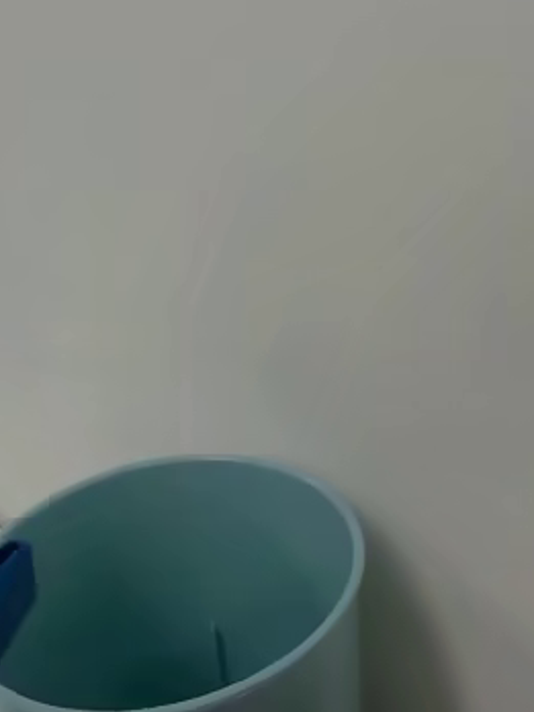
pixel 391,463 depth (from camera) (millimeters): 358
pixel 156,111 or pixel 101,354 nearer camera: pixel 156,111
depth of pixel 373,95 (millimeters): 295
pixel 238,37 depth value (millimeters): 335
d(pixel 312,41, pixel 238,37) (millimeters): 43
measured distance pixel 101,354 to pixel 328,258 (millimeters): 227
